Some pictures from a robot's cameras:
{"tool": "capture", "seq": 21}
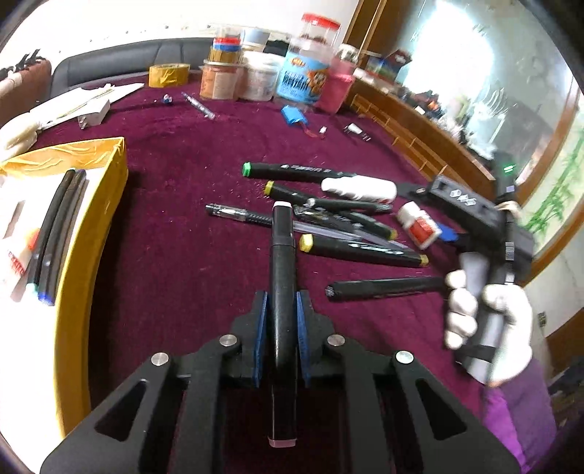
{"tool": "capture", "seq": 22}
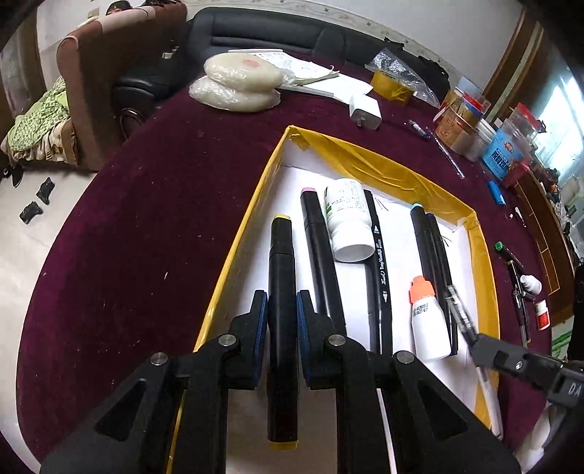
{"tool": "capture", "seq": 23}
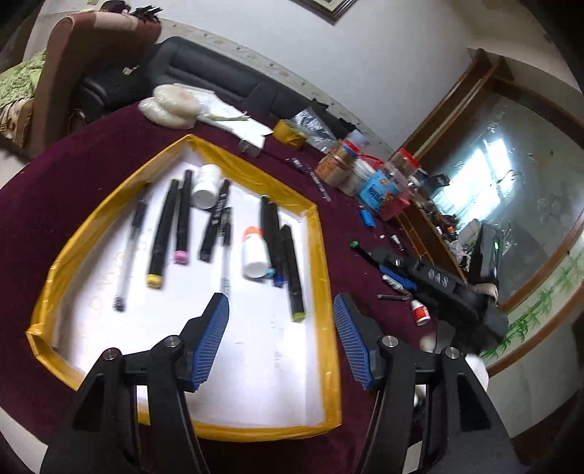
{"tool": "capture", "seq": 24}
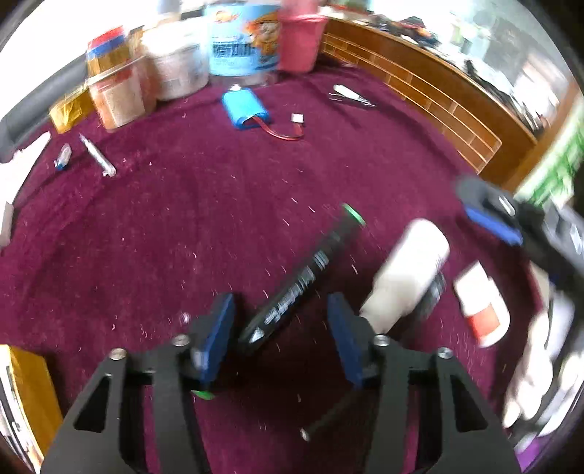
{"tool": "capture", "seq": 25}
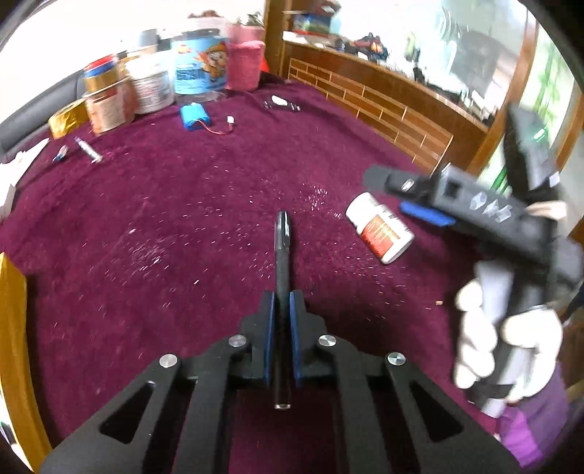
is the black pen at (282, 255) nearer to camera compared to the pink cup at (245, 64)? yes
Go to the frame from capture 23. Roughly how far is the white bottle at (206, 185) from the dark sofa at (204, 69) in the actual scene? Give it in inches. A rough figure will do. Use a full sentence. The real-world distance between the white bottle at (206, 185) and the dark sofa at (204, 69) is approximately 57 inches.
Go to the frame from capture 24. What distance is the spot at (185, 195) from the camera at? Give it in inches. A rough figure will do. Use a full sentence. The picture puts the spot at (185, 195) at a depth of 6 inches.
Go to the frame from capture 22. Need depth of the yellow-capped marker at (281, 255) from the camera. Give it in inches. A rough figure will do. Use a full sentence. The distance between the lens and the yellow-capped marker at (281, 255) is 6 inches.
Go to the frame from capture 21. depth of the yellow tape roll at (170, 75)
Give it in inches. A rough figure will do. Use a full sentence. The camera sees the yellow tape roll at (170, 75) at a depth of 15 inches.
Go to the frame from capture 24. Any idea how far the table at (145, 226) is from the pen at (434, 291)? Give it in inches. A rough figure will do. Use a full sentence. The segment joining the table at (145, 226) and the pen at (434, 291) has a length of 8 inches.
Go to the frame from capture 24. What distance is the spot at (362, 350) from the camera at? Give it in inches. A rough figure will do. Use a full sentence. From where the picture was taken, the spot at (362, 350) is about 3 inches away.
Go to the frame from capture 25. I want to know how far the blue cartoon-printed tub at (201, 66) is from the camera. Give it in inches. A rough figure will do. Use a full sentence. Relative to the camera, the blue cartoon-printed tub at (201, 66) sits at a depth of 10 inches.
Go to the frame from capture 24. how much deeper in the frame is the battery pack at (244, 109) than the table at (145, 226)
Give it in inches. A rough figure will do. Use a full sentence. Subtracting the depth of the table at (145, 226) from that of the battery pack at (244, 109) gives 2 inches.
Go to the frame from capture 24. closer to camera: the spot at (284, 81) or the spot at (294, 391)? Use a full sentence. In the comparison between the spot at (284, 81) and the spot at (294, 391), the closer to the camera is the spot at (294, 391).
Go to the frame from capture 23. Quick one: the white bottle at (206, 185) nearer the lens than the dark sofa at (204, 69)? yes
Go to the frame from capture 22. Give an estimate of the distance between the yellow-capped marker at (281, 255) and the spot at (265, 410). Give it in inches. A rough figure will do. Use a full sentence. The distance from the yellow-capped marker at (281, 255) to the spot at (265, 410) is 4 inches.
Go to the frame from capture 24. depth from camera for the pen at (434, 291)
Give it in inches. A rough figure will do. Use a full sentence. Seen from the camera, the pen at (434, 291) lies at a depth of 5 inches.
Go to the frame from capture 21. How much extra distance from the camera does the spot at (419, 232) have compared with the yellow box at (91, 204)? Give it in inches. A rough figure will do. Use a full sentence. Relative to the yellow box at (91, 204), the spot at (419, 232) is further back by 5 inches.
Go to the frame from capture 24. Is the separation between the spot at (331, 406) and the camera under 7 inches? yes
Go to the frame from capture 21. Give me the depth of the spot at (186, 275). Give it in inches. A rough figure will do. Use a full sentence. The spot at (186, 275) appears at a camera distance of 6 inches.
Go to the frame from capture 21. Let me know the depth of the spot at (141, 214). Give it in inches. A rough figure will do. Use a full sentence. Measured from the camera, the spot at (141, 214) is 7 inches away.
